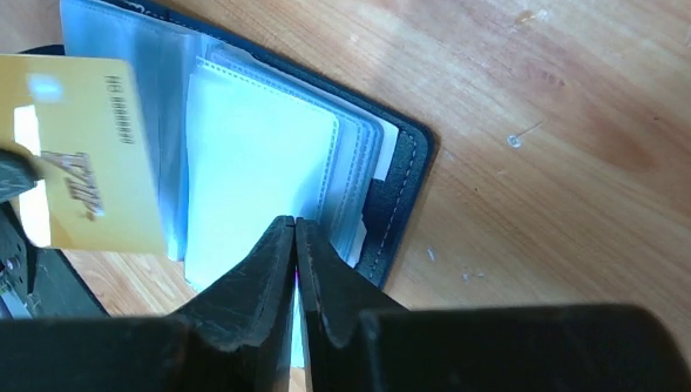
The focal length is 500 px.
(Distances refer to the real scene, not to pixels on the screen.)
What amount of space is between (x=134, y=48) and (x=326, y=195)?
0.09m

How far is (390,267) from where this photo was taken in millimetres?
147

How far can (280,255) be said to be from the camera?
11.1cm

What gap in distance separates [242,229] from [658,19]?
4.89 inches

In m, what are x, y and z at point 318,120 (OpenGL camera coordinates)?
(-0.007, 0.020, -0.134)

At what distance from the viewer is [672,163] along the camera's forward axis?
0.322 feet

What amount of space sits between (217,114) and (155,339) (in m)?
0.12

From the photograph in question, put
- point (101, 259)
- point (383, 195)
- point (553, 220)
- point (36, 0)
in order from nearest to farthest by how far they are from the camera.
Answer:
point (553, 220) → point (383, 195) → point (36, 0) → point (101, 259)

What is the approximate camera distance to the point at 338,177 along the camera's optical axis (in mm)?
138

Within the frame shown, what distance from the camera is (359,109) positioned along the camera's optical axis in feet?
0.43

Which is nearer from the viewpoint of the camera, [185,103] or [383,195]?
[383,195]

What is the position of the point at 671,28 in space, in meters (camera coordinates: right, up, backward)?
(0.057, 0.029, -0.090)

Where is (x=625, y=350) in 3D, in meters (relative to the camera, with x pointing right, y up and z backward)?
(0.018, -0.010, -0.034)

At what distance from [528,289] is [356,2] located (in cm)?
8.2

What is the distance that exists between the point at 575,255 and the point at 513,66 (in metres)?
0.04

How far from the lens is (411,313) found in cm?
3.6

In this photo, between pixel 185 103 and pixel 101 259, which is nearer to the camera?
pixel 185 103

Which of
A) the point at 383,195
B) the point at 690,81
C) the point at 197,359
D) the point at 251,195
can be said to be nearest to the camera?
the point at 197,359

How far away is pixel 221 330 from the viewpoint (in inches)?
2.75

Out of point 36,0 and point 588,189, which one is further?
point 36,0

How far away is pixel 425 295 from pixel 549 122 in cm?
6.1

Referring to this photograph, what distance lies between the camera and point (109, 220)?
0.18 meters

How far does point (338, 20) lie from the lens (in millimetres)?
130
